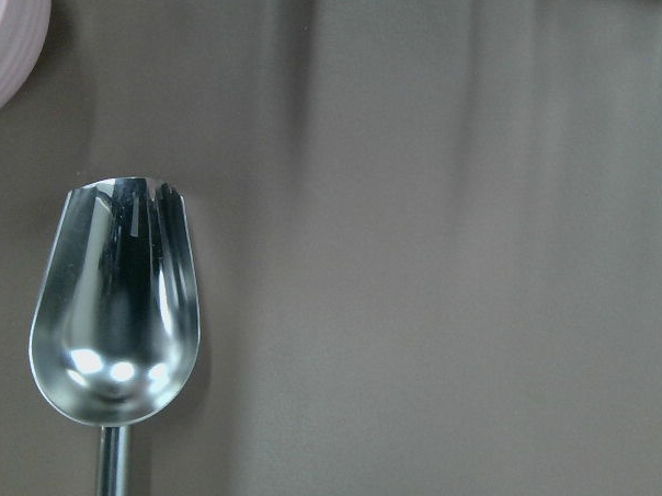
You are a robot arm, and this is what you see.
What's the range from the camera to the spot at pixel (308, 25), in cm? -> Around 32.6 cm
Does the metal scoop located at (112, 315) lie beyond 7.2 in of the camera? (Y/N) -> Y
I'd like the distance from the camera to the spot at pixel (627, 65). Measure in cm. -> Around 32.9 cm
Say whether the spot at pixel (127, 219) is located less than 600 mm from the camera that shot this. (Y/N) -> Y
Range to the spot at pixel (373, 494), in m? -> Around 0.344 m
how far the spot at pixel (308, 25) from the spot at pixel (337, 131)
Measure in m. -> Around 0.070 m
